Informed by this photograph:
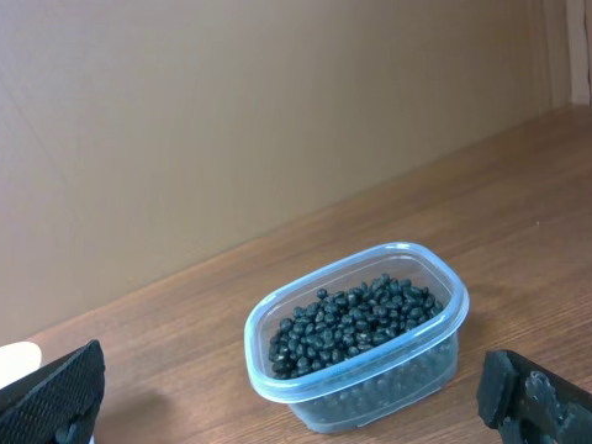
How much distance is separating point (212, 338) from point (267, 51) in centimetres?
38.0

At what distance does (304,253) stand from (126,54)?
350mm

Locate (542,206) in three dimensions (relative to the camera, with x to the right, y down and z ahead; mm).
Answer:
(269, -17, 433)

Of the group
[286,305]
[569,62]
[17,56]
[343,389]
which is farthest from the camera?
[569,62]

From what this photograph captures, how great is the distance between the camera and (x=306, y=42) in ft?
1.800

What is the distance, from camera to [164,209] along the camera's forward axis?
603 millimetres

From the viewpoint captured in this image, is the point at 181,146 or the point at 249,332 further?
the point at 181,146

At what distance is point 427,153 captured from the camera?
2.087 feet

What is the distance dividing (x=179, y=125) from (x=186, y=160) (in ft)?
0.169

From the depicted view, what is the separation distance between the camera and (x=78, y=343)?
558mm

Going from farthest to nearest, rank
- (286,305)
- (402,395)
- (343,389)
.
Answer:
(286,305)
(402,395)
(343,389)

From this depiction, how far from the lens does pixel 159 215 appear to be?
605mm

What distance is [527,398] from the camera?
79 millimetres

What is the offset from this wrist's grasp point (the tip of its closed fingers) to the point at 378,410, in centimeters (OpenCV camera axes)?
(5.7, 9.6, 18.1)

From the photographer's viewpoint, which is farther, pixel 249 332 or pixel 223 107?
pixel 223 107

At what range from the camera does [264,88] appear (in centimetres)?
56.2

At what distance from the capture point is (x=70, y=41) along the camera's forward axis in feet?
1.659

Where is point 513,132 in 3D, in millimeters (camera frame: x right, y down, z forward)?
(344, -141, 626)

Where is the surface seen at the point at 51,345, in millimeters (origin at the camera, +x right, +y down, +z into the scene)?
(-358, 181, 582)

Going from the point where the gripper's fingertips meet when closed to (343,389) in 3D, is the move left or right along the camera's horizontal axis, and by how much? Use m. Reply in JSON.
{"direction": "right", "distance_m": 0.029}

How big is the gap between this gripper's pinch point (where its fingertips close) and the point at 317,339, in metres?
0.210

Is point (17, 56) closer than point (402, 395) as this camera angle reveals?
No

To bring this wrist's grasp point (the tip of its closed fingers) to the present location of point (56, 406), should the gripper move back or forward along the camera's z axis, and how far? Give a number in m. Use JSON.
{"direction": "back", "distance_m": 0.018}

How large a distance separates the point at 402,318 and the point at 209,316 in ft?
0.896

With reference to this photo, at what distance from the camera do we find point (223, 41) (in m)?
0.532

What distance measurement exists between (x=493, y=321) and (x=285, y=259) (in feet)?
0.932
